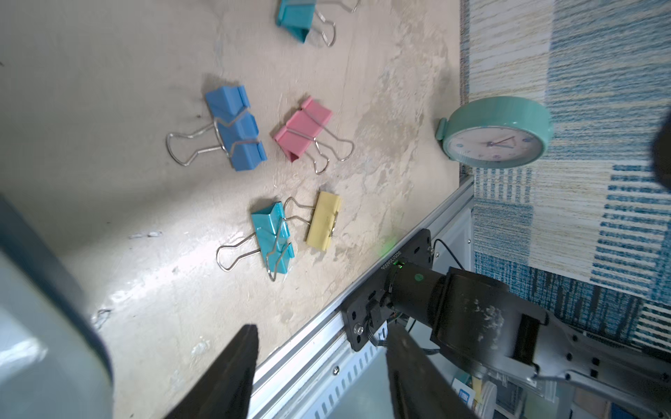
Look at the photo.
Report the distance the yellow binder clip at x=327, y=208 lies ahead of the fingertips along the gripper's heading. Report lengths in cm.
About 12.8 centimeters
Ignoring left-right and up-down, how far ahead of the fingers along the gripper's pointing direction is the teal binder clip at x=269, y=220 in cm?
About 8.8 centimeters
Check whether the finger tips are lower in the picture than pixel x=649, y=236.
Yes
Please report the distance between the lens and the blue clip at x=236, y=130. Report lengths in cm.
About 15.3 centimeters
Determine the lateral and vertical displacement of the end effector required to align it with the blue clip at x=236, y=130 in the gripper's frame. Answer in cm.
Left 5.7 centimeters, up 5.9 centimeters
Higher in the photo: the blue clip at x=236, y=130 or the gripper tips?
The blue clip at x=236, y=130
